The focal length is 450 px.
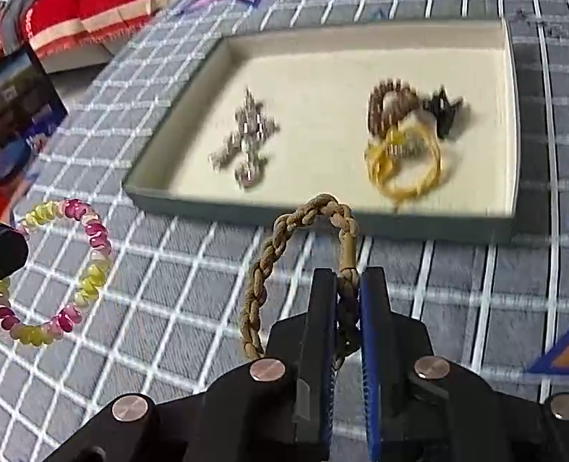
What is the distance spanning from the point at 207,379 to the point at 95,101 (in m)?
0.41

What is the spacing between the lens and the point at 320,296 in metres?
0.10

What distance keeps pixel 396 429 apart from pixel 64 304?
0.35 metres

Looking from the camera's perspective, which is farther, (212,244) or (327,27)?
(327,27)

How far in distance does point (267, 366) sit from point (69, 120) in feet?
1.76

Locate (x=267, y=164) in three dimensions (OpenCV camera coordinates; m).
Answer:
(-0.014, -0.052, 0.349)

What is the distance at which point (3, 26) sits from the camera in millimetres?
1505

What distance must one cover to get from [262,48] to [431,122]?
0.701 feet

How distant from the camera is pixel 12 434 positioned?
287mm

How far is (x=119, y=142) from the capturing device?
0.45 m

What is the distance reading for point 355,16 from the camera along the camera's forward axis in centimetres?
44.1

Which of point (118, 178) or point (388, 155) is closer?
point (388, 155)

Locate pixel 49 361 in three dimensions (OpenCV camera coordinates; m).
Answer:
(-0.192, 0.110, 0.316)

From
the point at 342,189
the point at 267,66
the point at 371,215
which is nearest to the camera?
the point at 371,215

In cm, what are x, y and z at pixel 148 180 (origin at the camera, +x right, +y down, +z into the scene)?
(-11.7, -4.1, 36.8)

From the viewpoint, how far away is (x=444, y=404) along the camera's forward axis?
6.9 centimetres

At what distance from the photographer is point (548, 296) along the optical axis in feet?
0.72

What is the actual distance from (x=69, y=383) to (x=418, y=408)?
30.7 cm

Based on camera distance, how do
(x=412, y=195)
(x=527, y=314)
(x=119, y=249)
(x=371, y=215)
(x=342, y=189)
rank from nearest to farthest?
(x=527, y=314), (x=371, y=215), (x=412, y=195), (x=342, y=189), (x=119, y=249)

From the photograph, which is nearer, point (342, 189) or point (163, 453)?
point (163, 453)

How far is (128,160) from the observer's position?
423mm

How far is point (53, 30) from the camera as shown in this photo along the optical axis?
56.91 inches

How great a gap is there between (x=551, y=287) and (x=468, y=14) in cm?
30.4
